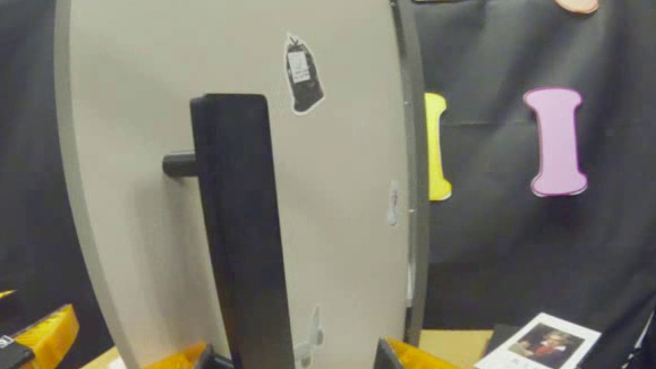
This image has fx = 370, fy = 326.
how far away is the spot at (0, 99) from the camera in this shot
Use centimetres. 76.4 centimetres
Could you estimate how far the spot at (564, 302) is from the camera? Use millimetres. 858 millimetres
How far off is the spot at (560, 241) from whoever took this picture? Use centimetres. 84.6 centimetres
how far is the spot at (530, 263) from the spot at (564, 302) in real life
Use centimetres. 19.3 centimetres
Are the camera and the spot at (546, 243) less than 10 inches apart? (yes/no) no
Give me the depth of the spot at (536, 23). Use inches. 31.0 inches
